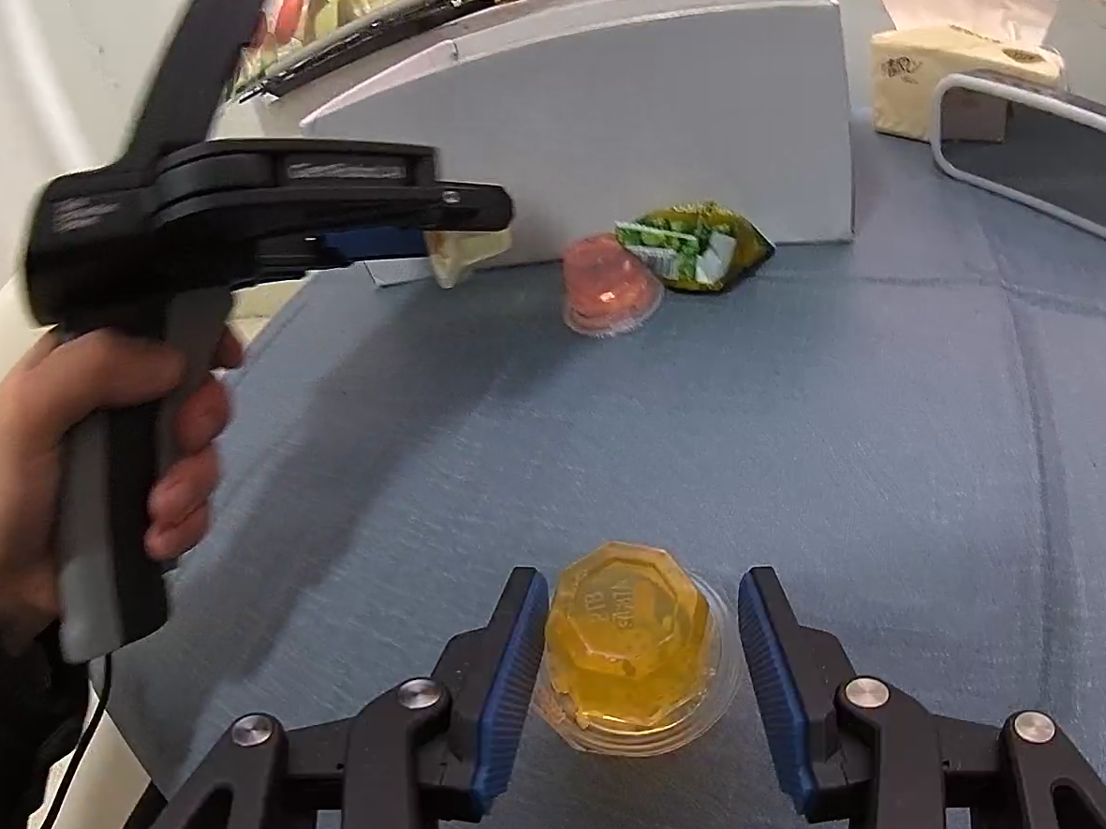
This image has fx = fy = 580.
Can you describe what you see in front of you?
Your gripper's jaws are on either side of a yellow jelly cup on a blue-grey surface, while a person's hand holds another black gripper on the left, with a pink jelly cup, a green and yellow packet and a pale box further back.
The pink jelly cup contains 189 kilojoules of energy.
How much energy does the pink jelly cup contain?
It contains 189 kilojoules.
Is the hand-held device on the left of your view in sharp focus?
No, it looks somewhat blurred, especially around its upper part and the hand holding it.
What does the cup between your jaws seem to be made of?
It seems to be made of clear, thin plastic.
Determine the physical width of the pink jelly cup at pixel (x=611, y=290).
1.8in.
